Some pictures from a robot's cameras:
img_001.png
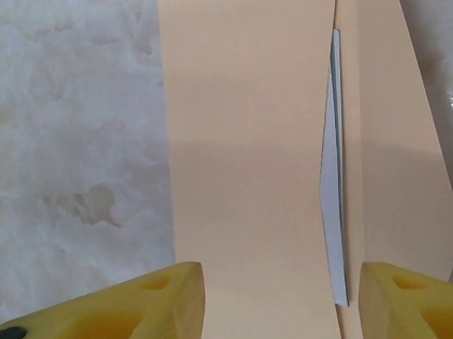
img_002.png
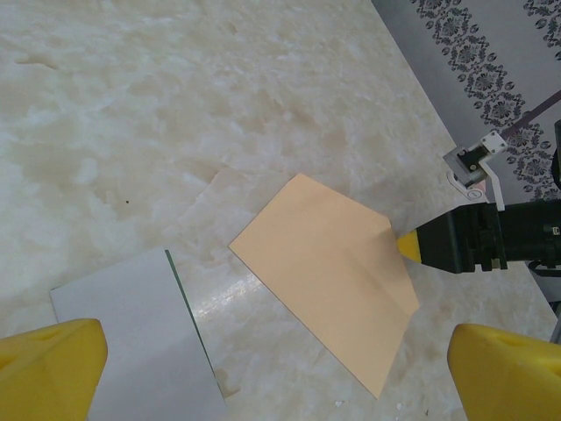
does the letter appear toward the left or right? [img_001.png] Right.
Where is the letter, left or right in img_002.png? Left.
